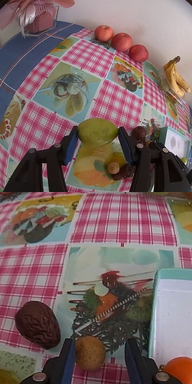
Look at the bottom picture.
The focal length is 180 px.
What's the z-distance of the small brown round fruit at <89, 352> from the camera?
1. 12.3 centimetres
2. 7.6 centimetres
1.
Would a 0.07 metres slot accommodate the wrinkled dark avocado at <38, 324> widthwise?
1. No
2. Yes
2.
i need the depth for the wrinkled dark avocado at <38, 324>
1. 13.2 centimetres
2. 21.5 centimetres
1.
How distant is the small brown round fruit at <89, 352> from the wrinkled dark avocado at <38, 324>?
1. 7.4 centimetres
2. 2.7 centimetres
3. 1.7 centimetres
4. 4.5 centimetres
4.
